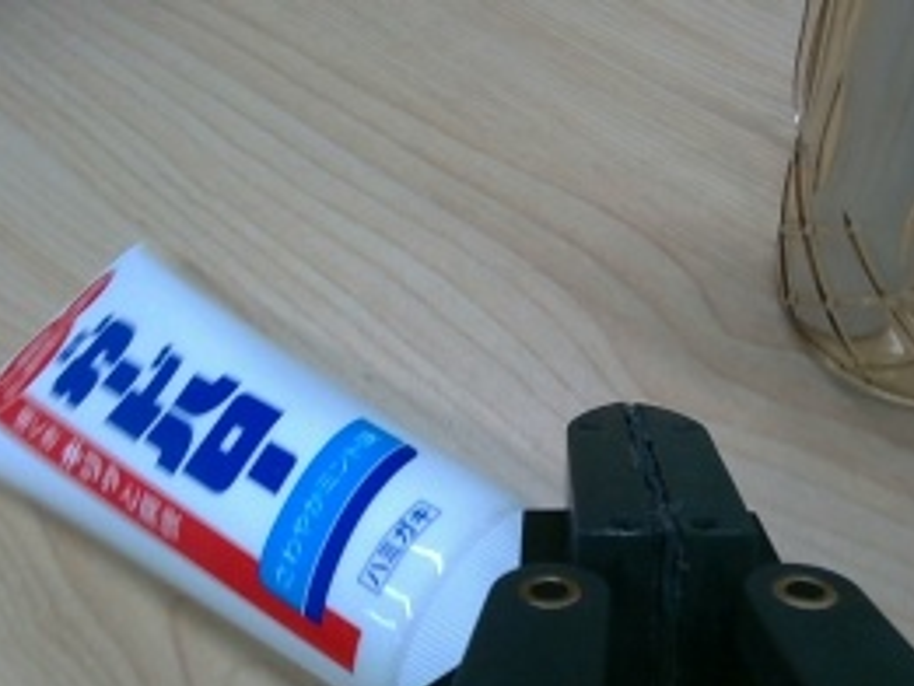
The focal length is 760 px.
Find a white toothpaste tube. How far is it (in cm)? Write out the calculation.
Position in the image: (152, 421)
Edge pixels: (175, 584), (304, 368)
Span in pixels = √((304 − 175)² + (584 − 368)²) = 252 px
Real span ≈ 4.6 cm
Distance from the camera = focal length × real span ÷ span in pixels = 760 × 4.6 ÷ 252 = 13.9 cm
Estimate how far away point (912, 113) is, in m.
0.115
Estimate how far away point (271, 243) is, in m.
0.195
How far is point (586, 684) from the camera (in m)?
0.058
